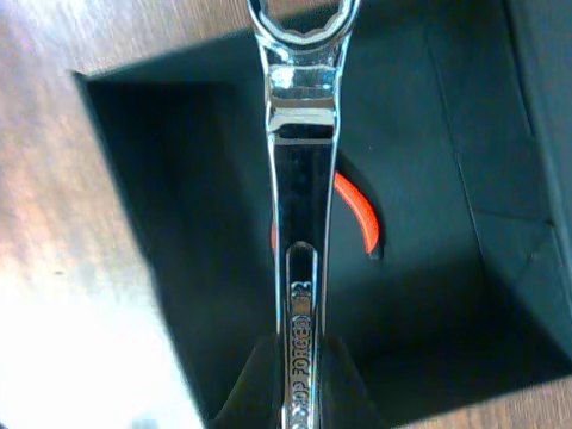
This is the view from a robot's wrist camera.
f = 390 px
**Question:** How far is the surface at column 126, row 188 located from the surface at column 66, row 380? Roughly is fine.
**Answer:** 18 cm.

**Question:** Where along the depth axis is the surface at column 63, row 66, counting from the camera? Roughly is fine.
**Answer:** 24 cm.

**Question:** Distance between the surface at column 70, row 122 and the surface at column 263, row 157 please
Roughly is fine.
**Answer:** 12 cm.

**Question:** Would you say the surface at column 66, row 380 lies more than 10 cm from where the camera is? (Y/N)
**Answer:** Y.

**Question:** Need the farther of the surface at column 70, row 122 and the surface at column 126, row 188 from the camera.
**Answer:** The surface at column 70, row 122.

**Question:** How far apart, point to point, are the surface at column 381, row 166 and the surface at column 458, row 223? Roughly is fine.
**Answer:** 6 cm.

